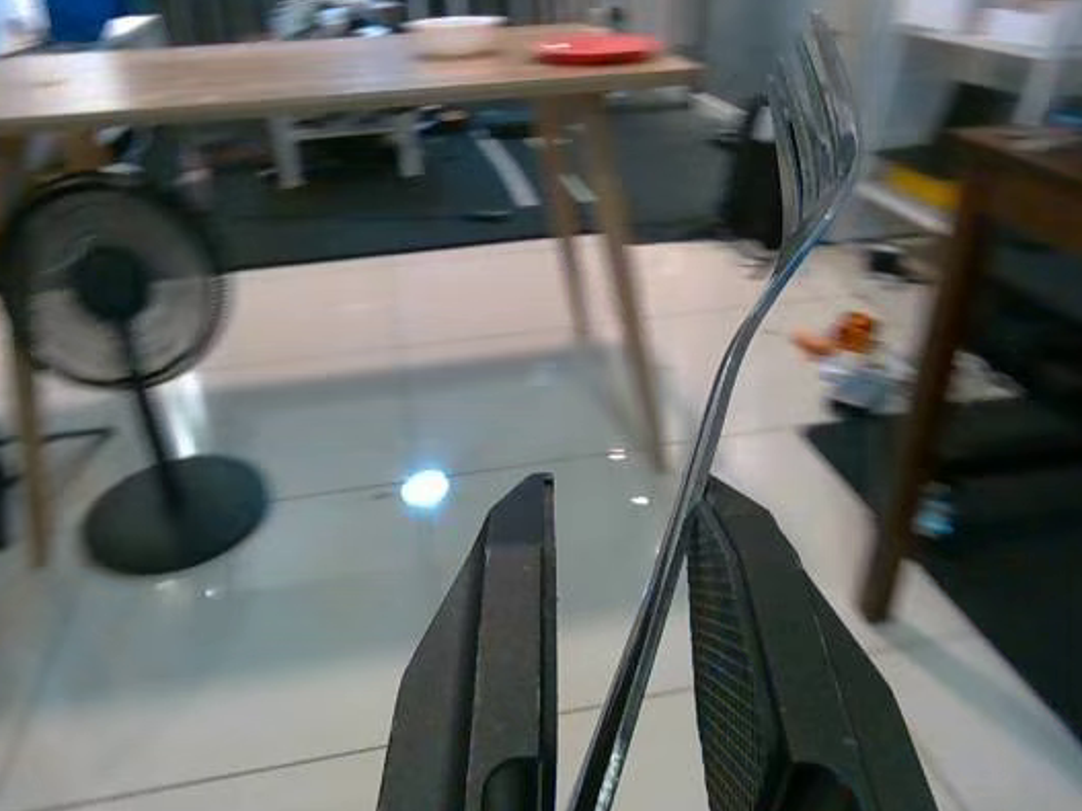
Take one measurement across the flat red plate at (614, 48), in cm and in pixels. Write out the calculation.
True span ≈ 17.5 cm
Endpoints: (534, 48), (660, 48)
Apparent span = 660 − 534 = 126 px
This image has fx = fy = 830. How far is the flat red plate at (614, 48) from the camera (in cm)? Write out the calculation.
Depth = focal length × true span ÷ apparent span = 830 × 17.5 ÷ 126 = 115.3 cm
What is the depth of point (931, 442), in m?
0.948
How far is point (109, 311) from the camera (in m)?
1.146
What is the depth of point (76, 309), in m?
1.138
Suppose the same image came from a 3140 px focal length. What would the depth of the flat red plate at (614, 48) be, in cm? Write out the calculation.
Depth = focal length × true span ÷ apparent span = 3140 × 17.5 ÷ 126 = 436.1 cm
